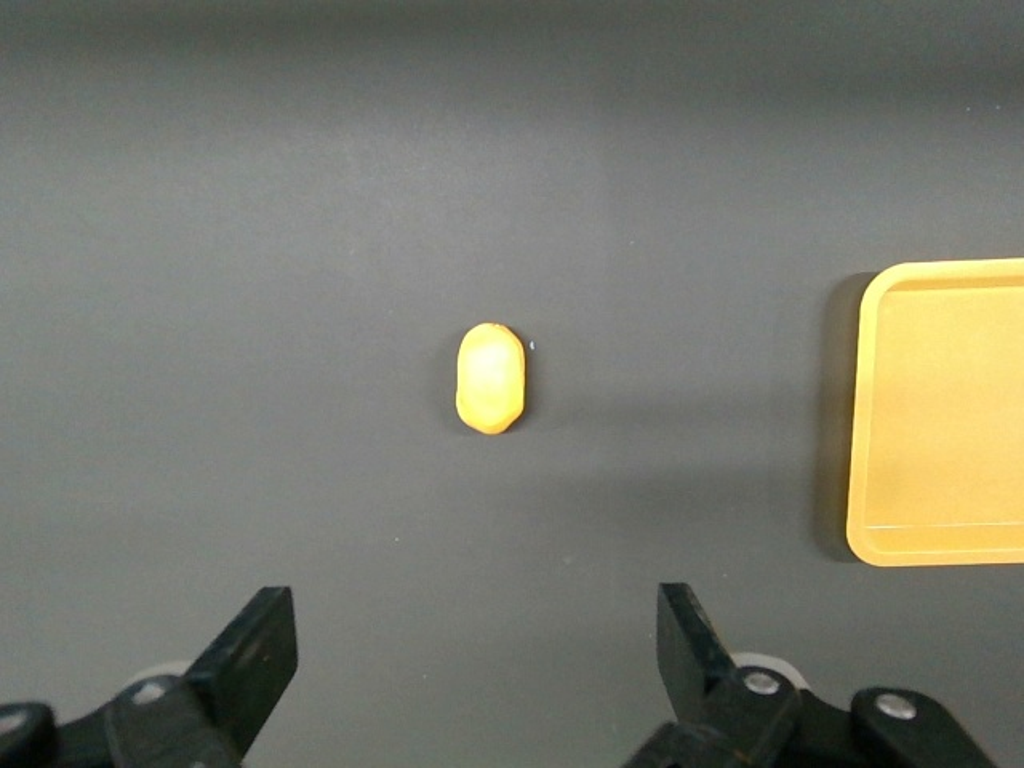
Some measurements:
> Hey, how wide's the potato seen at (492, 380)?
2.4 in
> Please estimate the real-world length of the potato seen at (492, 380), taking its longest visible dimension.
3.6 in
